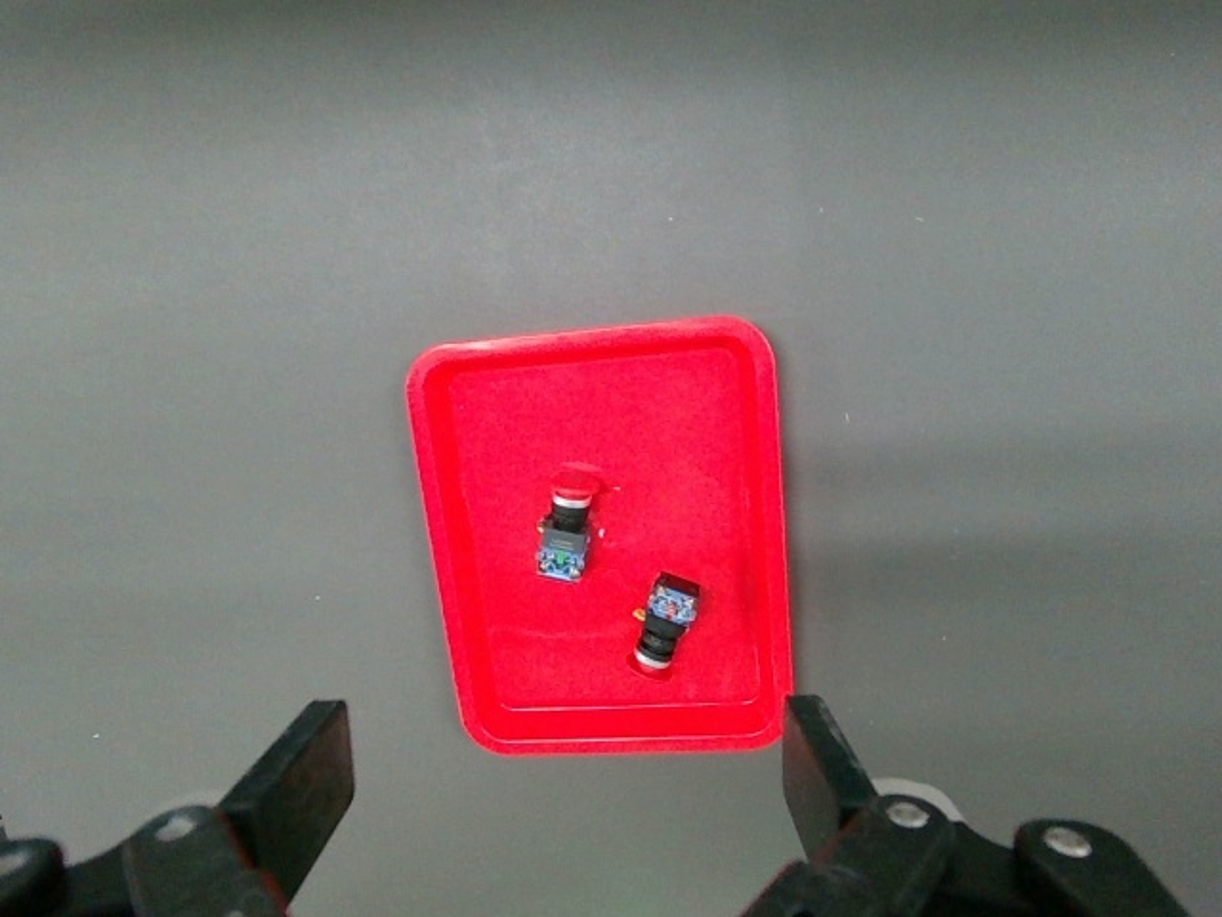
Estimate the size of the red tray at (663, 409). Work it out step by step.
Physical size ≈ 33.1 cm
Opposite edges: (587, 330), (619, 749)
Apparent size = √((619 - 587)² + (749 - 330)²) = 420 px
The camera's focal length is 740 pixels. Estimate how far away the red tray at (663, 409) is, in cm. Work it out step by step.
Distance from the camera = focal length · physical size / apparent size = 740 · 33.1 / 420 = 58.3 cm
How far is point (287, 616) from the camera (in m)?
0.632
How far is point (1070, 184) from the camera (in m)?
0.481
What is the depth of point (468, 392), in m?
0.563
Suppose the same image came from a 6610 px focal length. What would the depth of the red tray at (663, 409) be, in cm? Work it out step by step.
Distance from the camera = focal length · physical size / apparent size = 6610 · 33.1 / 420 = 520.9 cm
